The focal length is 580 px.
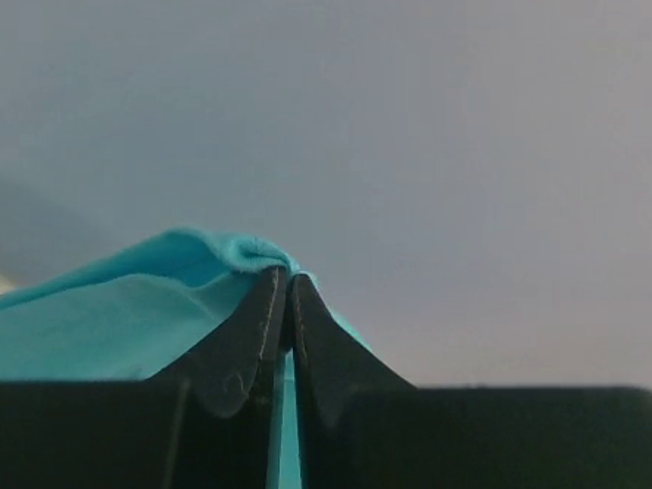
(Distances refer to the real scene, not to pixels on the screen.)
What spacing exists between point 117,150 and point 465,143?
0.744ft

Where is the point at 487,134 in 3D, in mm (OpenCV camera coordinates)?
(104, -71, 377)

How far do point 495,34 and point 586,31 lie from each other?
1.90 inches

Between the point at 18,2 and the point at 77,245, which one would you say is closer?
the point at 18,2

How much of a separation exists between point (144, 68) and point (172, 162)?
0.291 feet

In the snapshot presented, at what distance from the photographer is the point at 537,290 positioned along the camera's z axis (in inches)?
25.25

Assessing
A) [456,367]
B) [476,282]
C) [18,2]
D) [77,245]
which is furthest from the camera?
[456,367]

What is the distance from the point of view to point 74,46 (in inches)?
10.93

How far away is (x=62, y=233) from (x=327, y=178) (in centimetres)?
21.6

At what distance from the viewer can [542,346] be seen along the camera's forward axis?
839mm

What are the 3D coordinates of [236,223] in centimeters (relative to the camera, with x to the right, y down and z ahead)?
(-7.1, -1.7, 45.4)

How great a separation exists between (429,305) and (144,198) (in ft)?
1.185

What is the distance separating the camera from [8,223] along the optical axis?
42.4 cm

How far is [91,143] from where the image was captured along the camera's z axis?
0.349 metres

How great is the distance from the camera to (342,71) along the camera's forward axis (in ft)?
1.026

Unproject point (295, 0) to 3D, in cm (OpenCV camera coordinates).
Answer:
(-1.5, -11.5, 26.7)

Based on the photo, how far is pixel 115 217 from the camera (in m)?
0.431

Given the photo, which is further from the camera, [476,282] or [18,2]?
[476,282]

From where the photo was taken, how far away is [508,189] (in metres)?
0.442

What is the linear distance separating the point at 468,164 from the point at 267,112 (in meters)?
0.152

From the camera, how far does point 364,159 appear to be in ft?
1.284

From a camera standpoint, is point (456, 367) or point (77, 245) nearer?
point (77, 245)

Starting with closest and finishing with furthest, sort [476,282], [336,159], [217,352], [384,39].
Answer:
[217,352] → [384,39] → [336,159] → [476,282]
